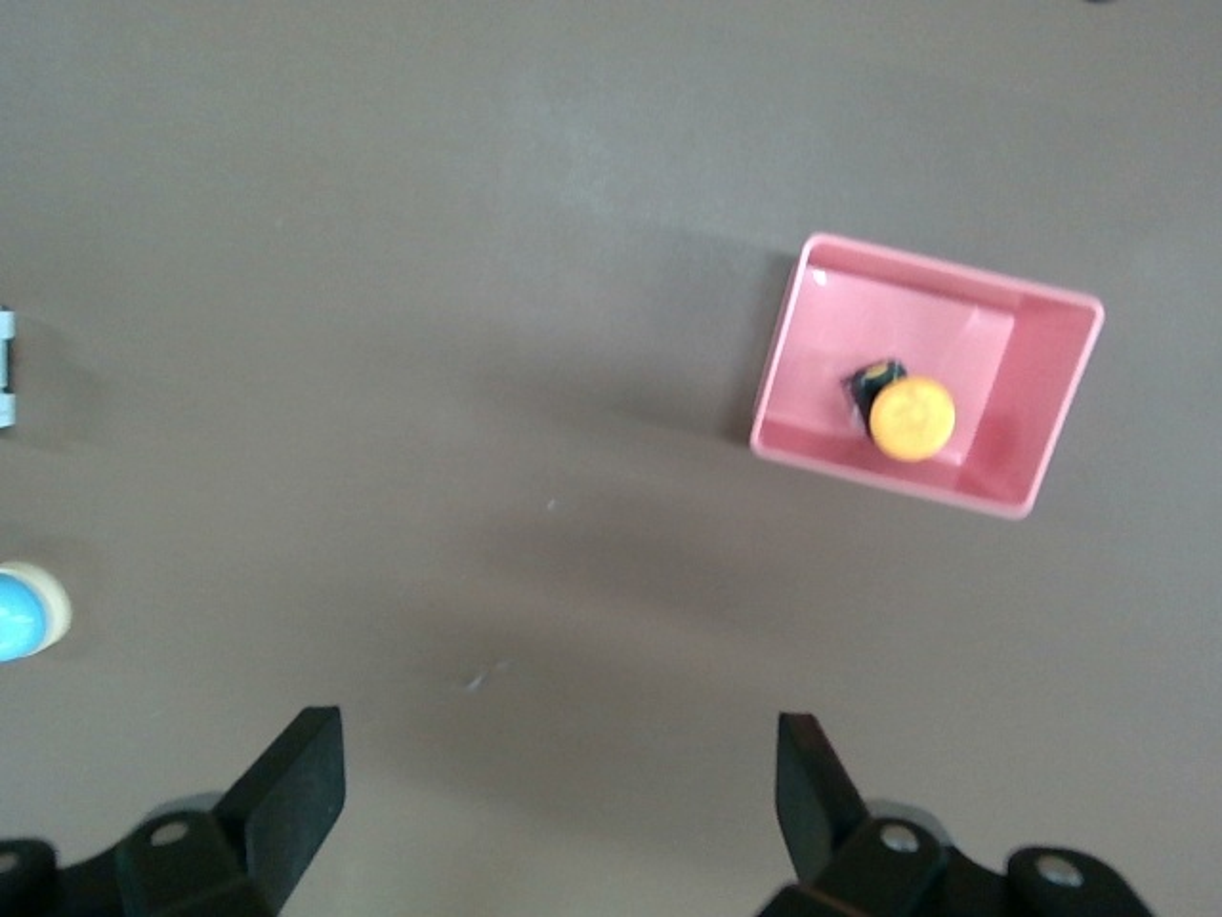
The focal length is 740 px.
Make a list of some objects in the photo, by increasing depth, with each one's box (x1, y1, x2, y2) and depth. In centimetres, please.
1. yellow round lid: [869, 376, 955, 462], 34.9 cm
2. small black object: [844, 359, 907, 432], 38.3 cm
3. pink plastic bin: [750, 235, 1104, 518], 40.5 cm
4. light blue plastic object: [0, 562, 71, 663], 47.4 cm

